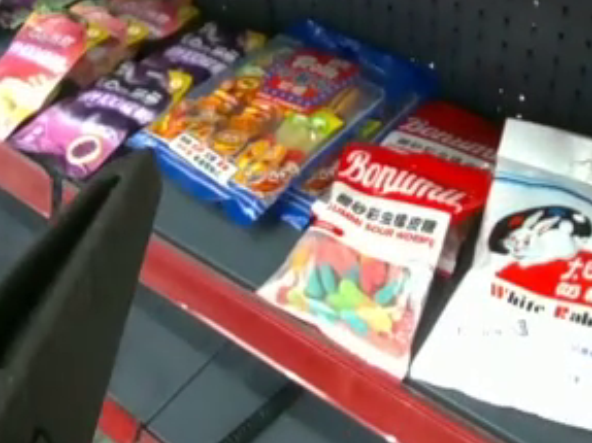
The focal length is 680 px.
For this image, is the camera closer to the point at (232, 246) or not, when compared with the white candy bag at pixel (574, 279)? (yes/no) No
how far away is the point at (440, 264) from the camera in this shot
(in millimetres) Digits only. 497
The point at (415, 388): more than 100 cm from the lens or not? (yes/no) No
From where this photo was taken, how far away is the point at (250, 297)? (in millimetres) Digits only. 525
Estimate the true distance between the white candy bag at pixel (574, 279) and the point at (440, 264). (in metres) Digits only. 0.096
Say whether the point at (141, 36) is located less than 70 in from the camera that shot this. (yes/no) Yes
